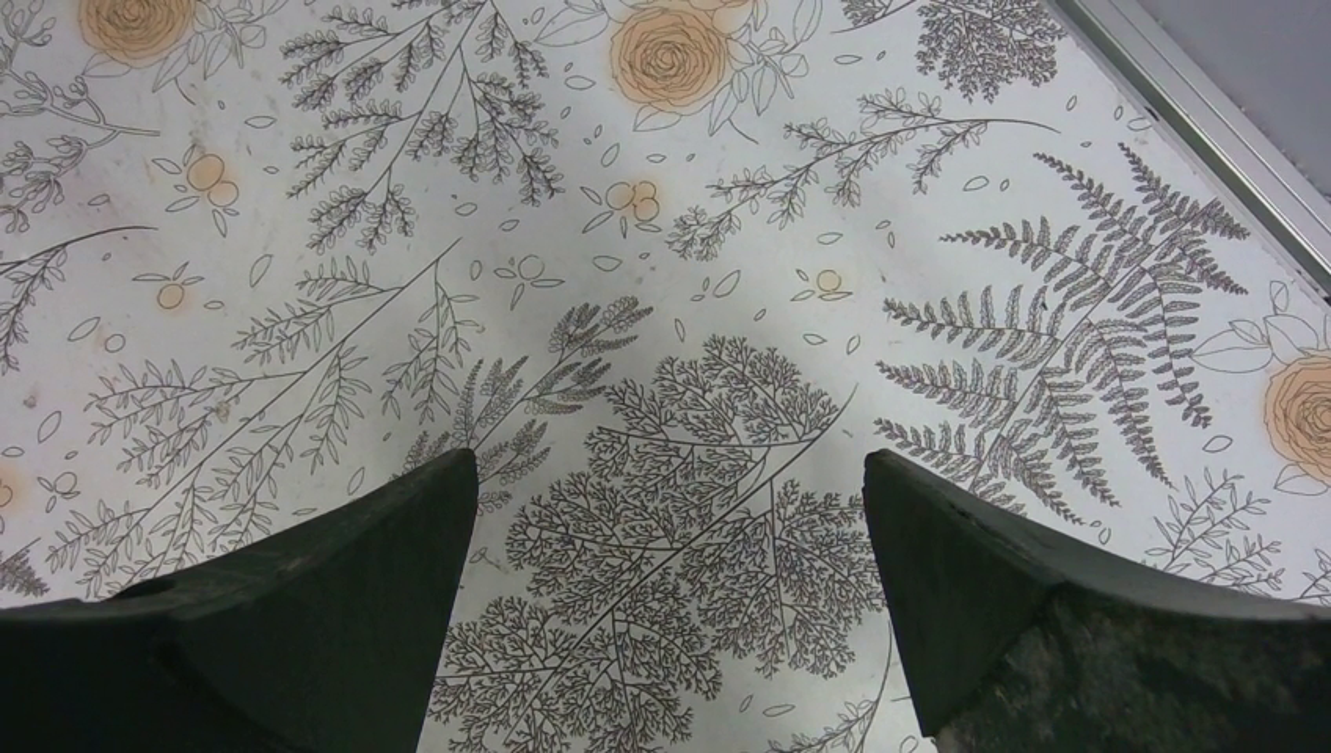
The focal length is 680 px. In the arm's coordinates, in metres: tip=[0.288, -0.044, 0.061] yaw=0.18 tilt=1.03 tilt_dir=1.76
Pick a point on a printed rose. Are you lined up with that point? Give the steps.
Printed rose: pixel (145, 38)
Spot straight below the gripper: (672, 470)
Offset right in the image: about -0.178 m
Offset up in the image: about 0.143 m
Image right, in the arm's axes = (cos(yaw), sin(yaw)) = (cos(0.18), sin(0.18)) = (0.984, 0.179)
Image up, in the arm's axes = (-sin(yaw), cos(yaw)) = (-0.179, 0.984)
Move = offset right * image right + offset up * image up = -0.178 * (0.984, 0.179) + 0.143 * (-0.179, 0.984) = (-0.201, 0.109) m
New position = tip + move = (0.288, -0.044) + (-0.201, 0.109) = (0.087, 0.065) m
Distance to move = sqrt((-0.201)^2 + 0.109^2) = 0.229 m
Lined up (within 0.02 m)? 0.229 >= 0.02, so no
